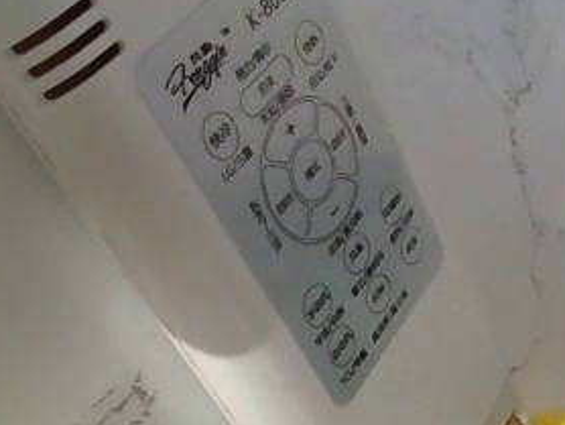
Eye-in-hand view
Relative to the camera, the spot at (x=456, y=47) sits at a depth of seventeen centimetres.
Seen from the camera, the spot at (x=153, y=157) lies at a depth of ten centimetres.
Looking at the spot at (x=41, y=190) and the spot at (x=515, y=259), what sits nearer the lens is the spot at (x=41, y=190).
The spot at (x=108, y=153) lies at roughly nine centimetres from the camera.
